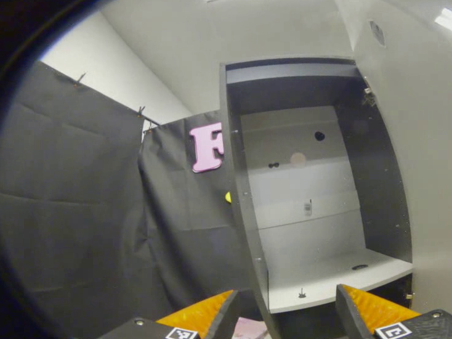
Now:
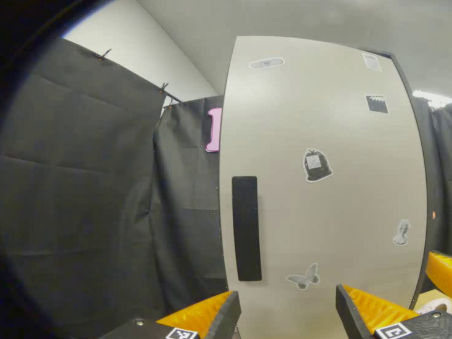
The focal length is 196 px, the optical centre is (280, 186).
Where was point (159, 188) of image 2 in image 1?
[153, 214]
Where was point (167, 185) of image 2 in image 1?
[160, 209]
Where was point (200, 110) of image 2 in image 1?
[181, 131]
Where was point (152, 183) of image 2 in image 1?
[145, 209]
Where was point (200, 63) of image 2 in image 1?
[171, 84]
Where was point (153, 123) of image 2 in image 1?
[136, 149]
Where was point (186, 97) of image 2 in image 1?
[164, 120]
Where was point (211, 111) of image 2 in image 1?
[192, 131]
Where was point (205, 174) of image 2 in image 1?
[196, 195]
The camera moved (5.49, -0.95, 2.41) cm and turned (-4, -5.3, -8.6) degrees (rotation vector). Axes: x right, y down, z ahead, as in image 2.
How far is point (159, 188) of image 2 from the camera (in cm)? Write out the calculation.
Match in image 1: (153, 214)
Lens distortion: too large to triangulate
Depth by eye ~ 98.8 cm
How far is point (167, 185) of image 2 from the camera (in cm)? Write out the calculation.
Match in image 1: (160, 209)
Lens distortion: too large to triangulate
Depth by eye ~ 98.1 cm
